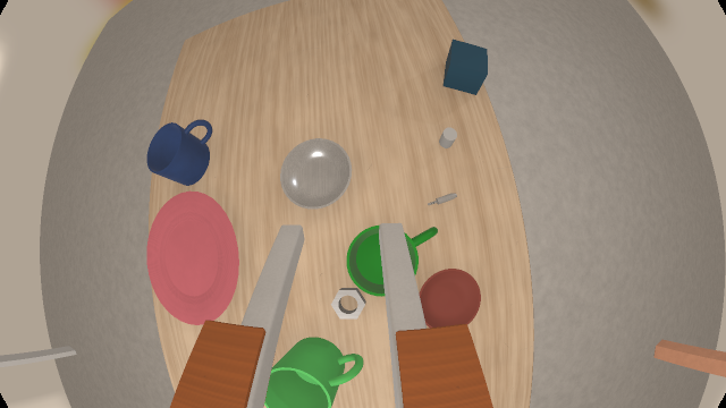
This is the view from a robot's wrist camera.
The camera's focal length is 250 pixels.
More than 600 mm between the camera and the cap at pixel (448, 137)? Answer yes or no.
No

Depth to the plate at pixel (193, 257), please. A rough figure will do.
350 mm

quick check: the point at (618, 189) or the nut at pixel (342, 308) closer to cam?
The nut at pixel (342, 308)

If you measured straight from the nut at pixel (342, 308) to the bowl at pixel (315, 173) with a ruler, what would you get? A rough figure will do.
191 mm

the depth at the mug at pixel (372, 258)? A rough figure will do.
331 mm

